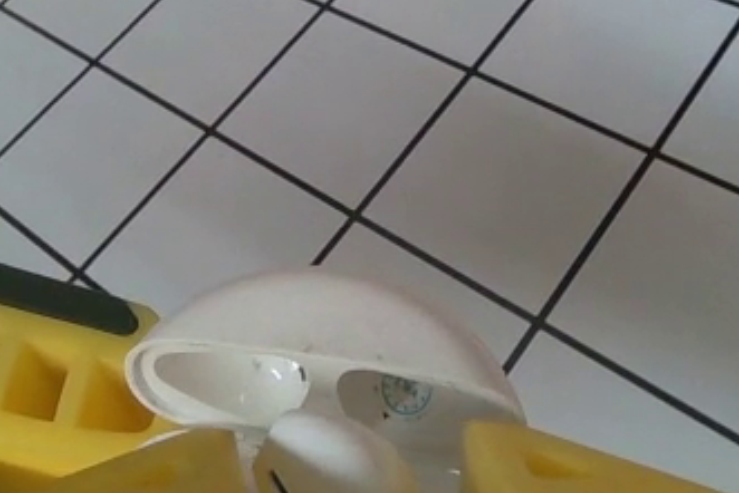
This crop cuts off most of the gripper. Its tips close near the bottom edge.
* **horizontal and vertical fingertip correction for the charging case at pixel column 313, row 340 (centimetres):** left 0.3 / up 0.9
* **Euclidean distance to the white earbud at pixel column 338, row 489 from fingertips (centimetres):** 0.2
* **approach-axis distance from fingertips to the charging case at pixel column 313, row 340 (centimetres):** 1.0
